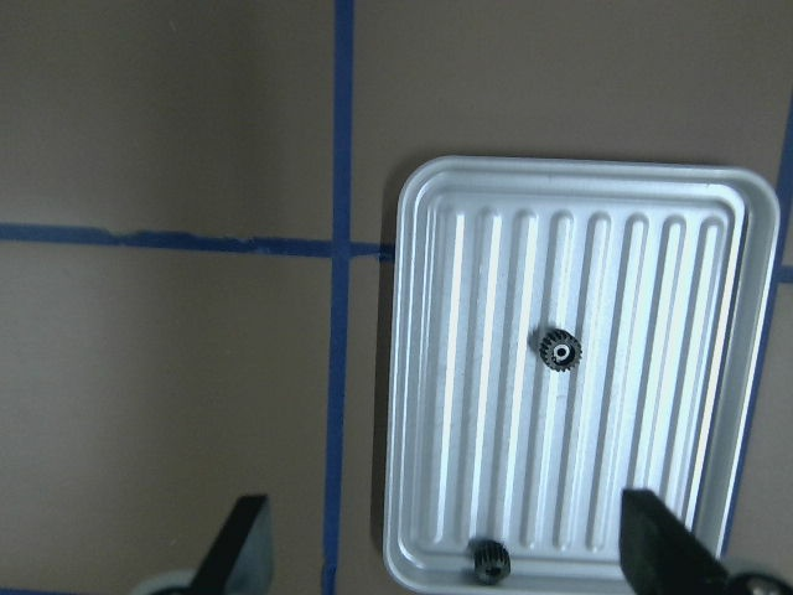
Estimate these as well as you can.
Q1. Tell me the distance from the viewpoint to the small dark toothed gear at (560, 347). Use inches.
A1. The distance between the lens and the small dark toothed gear at (560, 347) is 12.7 inches.

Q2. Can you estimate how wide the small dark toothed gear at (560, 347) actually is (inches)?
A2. The span of the small dark toothed gear at (560, 347) from edge to edge is 0.9 inches.

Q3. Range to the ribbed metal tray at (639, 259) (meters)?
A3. The ribbed metal tray at (639, 259) has a depth from the camera of 0.315 meters.

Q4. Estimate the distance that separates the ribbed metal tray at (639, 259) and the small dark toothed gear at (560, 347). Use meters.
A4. Measured point to point, the ribbed metal tray at (639, 259) and the small dark toothed gear at (560, 347) are 0.064 meters apart.

